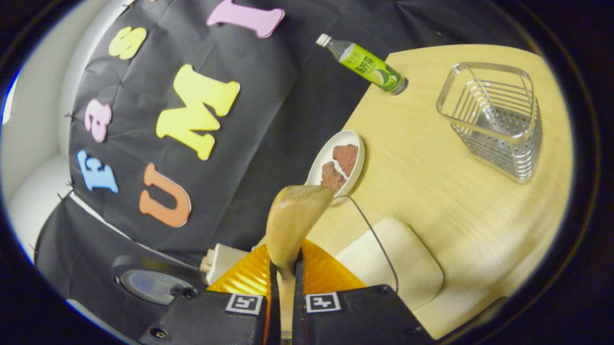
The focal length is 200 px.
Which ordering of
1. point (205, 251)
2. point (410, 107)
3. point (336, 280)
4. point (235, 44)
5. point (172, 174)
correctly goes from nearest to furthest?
point (336, 280), point (410, 107), point (235, 44), point (172, 174), point (205, 251)

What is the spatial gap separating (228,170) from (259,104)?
0.308 meters

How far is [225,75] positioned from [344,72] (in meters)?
0.431

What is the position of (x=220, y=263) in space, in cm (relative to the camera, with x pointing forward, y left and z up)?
(49.9, 25.9, -32.8)

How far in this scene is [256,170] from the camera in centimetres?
71.5

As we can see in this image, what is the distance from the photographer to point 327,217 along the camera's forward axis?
1.463 ft

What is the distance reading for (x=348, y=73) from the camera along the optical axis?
2.008ft

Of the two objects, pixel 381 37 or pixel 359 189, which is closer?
pixel 359 189

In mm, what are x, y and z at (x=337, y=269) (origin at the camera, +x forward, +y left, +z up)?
(93, -18, -60)

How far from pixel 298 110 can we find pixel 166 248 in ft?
3.339

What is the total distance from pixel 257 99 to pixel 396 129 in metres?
0.478

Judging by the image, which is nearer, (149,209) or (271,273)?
(271,273)

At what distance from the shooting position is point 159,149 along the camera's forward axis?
62.4 centimetres

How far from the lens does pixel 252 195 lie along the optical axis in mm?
750

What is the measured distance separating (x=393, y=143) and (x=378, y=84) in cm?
15.2

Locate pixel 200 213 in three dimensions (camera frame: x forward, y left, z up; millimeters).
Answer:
(735, 453, -208)

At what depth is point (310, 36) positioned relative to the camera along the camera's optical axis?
52.2 cm

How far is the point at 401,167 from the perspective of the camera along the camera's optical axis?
1.017 ft

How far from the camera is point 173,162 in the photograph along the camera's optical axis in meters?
0.652

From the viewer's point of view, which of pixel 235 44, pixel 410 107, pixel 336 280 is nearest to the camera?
pixel 336 280

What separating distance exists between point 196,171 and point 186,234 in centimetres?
37.4

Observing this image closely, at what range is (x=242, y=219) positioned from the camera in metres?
0.777
